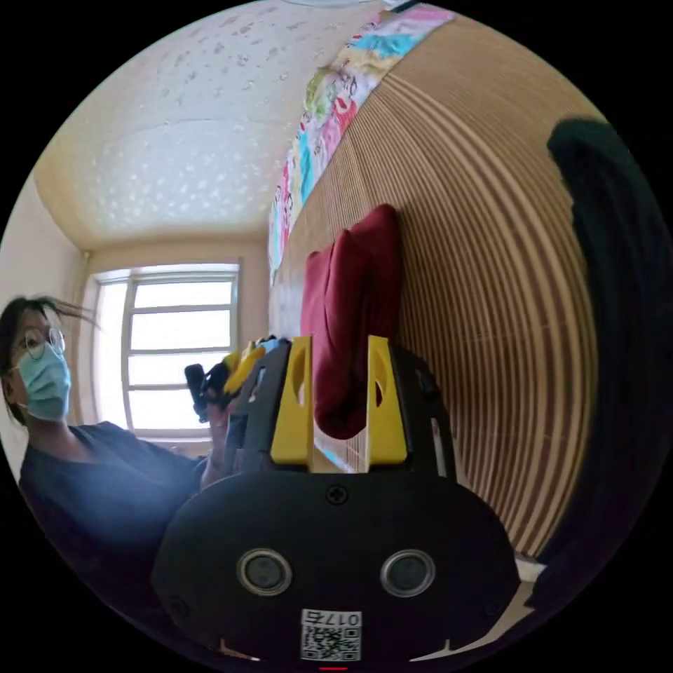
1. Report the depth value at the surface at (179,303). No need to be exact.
1.5 m
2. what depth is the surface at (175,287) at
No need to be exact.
1.5 m
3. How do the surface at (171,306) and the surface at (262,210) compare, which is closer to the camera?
the surface at (262,210)
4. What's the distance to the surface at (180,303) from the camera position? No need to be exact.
1.5 m
